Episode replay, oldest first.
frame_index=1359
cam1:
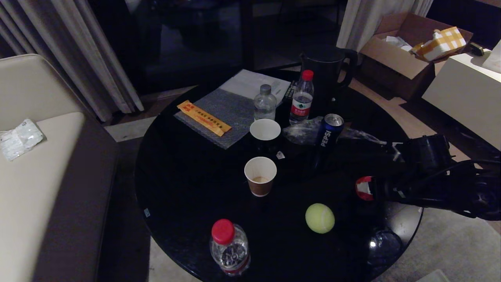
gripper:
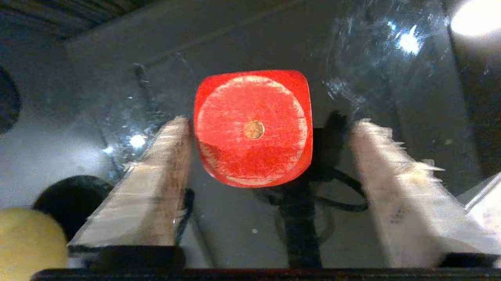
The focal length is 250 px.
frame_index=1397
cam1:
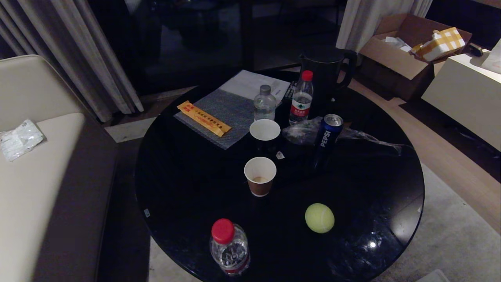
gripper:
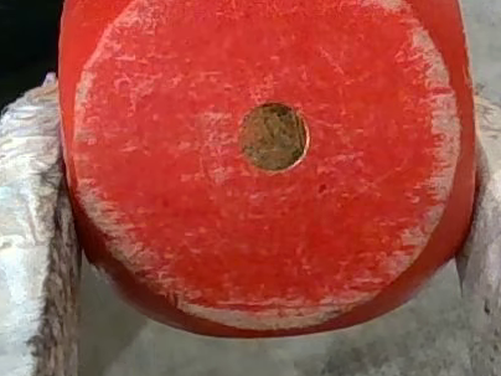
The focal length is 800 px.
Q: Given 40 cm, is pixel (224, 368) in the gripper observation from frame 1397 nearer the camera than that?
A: No
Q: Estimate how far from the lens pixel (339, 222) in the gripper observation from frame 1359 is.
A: Roughly 17.1 cm
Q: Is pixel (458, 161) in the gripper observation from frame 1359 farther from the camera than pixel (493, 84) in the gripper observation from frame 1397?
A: No
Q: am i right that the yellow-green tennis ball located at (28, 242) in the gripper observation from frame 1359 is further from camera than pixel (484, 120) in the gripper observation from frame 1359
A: No
